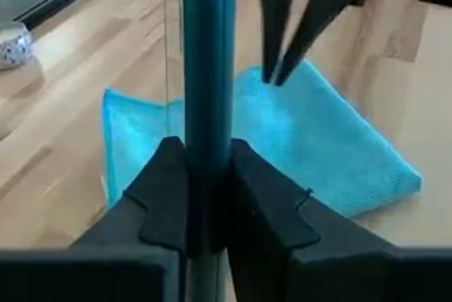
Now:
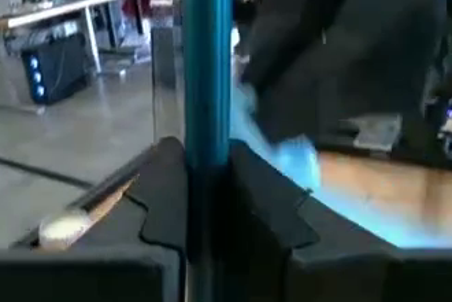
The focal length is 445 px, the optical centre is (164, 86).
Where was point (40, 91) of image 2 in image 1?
out of view
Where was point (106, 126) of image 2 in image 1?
out of view
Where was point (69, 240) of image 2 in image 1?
[6, 46]
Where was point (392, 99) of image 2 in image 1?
moved
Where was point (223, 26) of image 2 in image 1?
moved
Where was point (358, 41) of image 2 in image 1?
moved
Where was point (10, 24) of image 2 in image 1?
out of view
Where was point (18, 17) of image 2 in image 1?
out of view
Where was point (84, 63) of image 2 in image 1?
out of view
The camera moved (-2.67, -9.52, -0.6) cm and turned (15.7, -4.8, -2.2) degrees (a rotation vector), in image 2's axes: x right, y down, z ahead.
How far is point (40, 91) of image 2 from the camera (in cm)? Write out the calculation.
Same point in image 1: out of view, so can't triangulate
Estimated depth ≈ 382.8 cm
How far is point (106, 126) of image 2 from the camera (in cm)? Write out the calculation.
Same point in image 1: out of view, so can't triangulate
Estimated depth ≈ 325.0 cm
